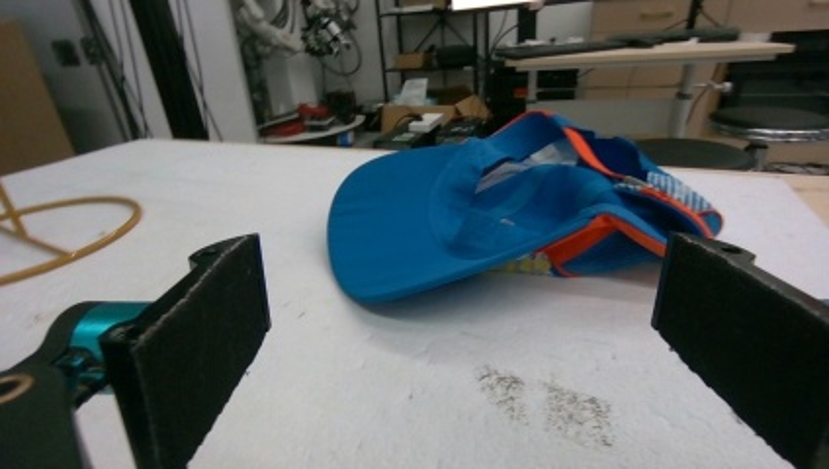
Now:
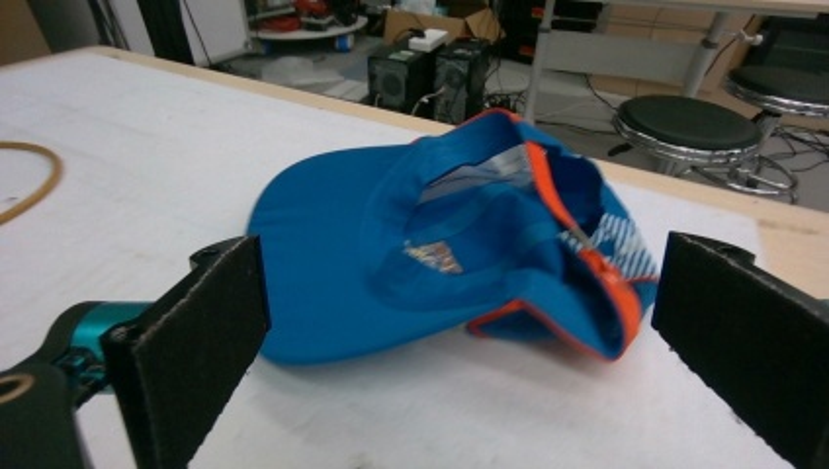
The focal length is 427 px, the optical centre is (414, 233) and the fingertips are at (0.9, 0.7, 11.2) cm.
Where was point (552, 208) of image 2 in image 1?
[601, 170]
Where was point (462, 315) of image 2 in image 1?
[545, 240]
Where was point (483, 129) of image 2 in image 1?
[521, 131]
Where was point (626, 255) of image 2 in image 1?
[680, 198]
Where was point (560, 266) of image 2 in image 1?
[624, 207]
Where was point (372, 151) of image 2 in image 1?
[428, 151]
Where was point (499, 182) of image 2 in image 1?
[545, 165]
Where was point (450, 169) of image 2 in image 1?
[500, 160]
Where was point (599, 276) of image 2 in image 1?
[664, 201]
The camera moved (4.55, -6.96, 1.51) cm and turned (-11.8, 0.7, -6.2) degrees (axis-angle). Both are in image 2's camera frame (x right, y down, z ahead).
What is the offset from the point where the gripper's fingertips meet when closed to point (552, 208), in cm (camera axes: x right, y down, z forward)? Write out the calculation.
In image 1: (601, 170)
Lens distortion: small
Corrected for the turn = (601, 170) rotated by (11.8, -0.7, 6.2) degrees = (615, 99)
Disparity in y = 99 - 208 = -109 px
Pixels from centre = 99 - 233 = -134 px
Depth = (focal length * move down - pixels from centre * move ahead) / disparity = (427 * (-6.96) - (-134) * 1.51) / (-109) = (-2971.92 - (-202.34)) / (-109) = -2769.58 / (-109) = 25.4 cm
Right of the camera = (x - centre x) * depth / focal length = (552 - 414) * 25.4 / 427 = 8.2 cm
Down from the camera = (y - centre y) * depth / focal length = (208 - 233) * 25.4 / 427 = -1.5 cm
From the fingertips = (right, down, depth) - fingertips = (8.2, -1.5, 25.4) - (0.9, 0.7, 11.2) = (7.3, -2.2, 14.2) cm
If I closed now, would that point be between the fingertips? no
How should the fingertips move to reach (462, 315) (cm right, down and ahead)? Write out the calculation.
In image 1: (545, 240)
Lens distortion: small
Corrected for the turn = (545, 240) rotated by (11.8, -0.7, 6.2) degrees = (544, 166)
Disparity in y = 166 - 315 = -149 px
Pixels from centre = 166 - 233 = -67 px
Depth = (focal length * move down - pixels from centre * move ahead) / disparity = (427 * (-6.96) - (-67) * 1.51) / (-149) = (-2971.92 - (-101.17)) / (-149) = -2870.75 / (-149) = 19.3 cm
Right of the camera = (x - centre x) * depth / focal length = (462 - 414) * 19.3 / 427 = 2.2 cm
Down from the camera = (y - centre y) * depth / focal length = (315 - 233) * 19.3 / 427 = 3.7 cm
From the fingertips = (right, down, depth) - fingertips = (2.2, 3.7, 19.3) - (0.9, 0.7, 11.2) = (1.3, 3.0, 8.1) cm
If I closed now, would that point be between the fingertips? no
